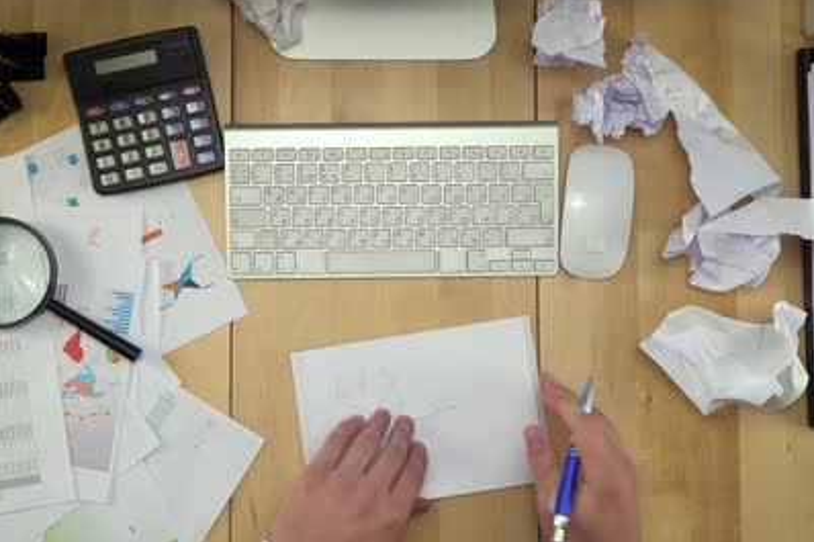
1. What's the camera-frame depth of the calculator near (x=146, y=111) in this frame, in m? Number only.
0.934
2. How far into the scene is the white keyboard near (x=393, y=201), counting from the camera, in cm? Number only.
94.2
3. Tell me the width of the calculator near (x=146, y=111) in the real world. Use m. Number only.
0.114
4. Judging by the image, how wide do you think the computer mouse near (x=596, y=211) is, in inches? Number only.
2.2
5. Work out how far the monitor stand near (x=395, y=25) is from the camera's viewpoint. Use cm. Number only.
94.8
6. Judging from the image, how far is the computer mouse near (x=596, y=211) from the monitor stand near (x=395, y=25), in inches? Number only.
9.1
